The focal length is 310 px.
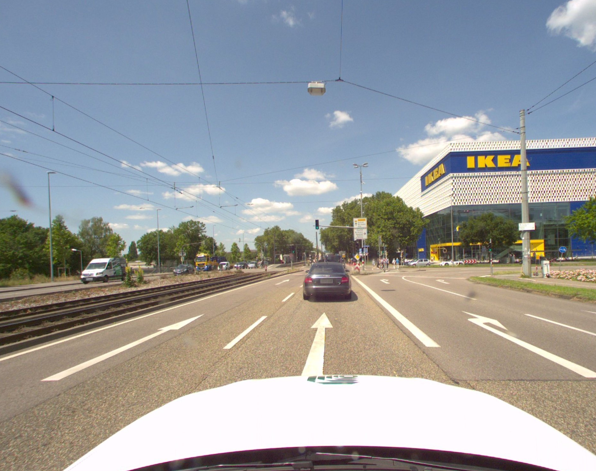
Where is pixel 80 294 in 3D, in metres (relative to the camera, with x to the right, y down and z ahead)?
(-11.43, 3.18, 17.57)

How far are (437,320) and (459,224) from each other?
225ft

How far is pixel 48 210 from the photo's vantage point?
3775 centimetres

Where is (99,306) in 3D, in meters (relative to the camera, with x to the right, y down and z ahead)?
(-7.68, 2.79, 12.82)

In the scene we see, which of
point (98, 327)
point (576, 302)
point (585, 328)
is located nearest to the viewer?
point (585, 328)

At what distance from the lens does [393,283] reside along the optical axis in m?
18.9

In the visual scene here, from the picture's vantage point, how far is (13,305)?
13781mm

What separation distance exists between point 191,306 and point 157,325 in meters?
3.13

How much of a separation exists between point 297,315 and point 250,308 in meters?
2.12

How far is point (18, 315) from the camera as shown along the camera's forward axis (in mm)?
10703

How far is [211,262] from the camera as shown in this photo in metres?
70.0

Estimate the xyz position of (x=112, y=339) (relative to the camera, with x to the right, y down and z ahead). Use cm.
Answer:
(-361, 205, 638)

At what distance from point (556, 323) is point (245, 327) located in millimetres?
7049

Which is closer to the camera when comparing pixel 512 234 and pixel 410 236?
pixel 512 234

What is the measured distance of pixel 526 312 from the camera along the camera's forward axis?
25.1 feet

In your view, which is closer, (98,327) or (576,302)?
(98,327)

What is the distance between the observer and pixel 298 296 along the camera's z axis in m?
12.7

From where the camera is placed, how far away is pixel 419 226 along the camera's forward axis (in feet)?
238

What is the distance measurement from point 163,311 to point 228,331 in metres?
4.08

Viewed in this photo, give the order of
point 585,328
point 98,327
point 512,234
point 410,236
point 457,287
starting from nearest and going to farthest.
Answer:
point 585,328, point 98,327, point 457,287, point 512,234, point 410,236

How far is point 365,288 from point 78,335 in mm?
11544

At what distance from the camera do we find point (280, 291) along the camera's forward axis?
582 inches
